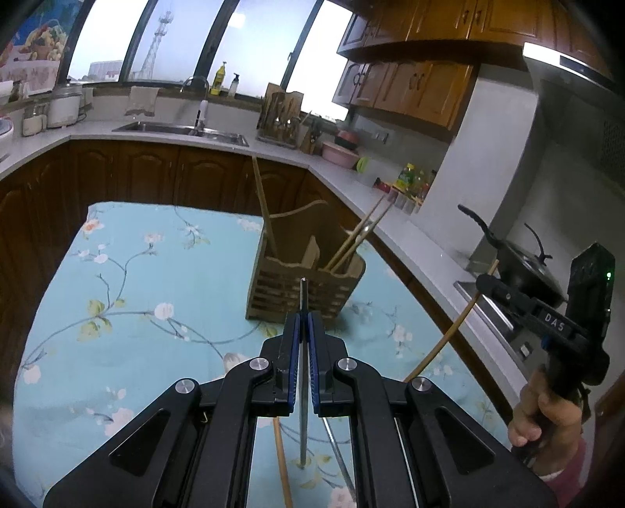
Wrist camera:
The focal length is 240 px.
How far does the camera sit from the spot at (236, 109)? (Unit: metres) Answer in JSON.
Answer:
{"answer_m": 1.43}
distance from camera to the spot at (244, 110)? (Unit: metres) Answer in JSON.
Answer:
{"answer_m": 1.45}
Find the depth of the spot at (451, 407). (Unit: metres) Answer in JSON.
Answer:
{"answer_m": 0.05}
